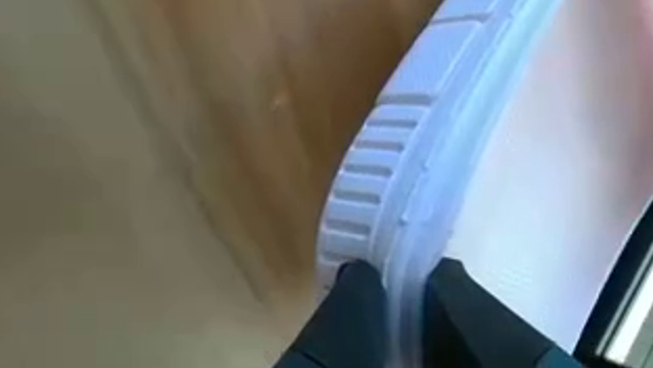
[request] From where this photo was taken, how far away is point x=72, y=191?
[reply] Approximately 10.5 cm.
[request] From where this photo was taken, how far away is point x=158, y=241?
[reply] Approximately 12.1 cm.
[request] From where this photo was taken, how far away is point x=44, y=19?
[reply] Approximately 9.5 cm.
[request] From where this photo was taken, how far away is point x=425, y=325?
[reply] Approximately 8.9 cm.
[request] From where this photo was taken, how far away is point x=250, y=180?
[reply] Approximately 13.4 cm.
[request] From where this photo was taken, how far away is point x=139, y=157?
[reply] Approximately 11.3 cm.
